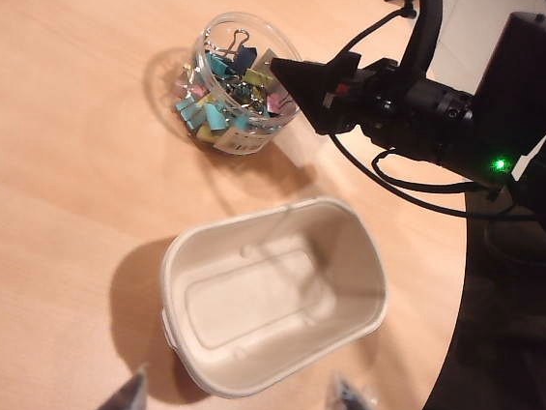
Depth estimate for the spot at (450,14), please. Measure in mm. 2194 mm
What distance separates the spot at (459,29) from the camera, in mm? 2187 mm
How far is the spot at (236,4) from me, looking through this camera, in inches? 18.0 in
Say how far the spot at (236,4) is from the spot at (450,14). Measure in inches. 82.7 in
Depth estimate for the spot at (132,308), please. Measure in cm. 30.2 cm
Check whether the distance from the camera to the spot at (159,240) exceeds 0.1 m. Yes
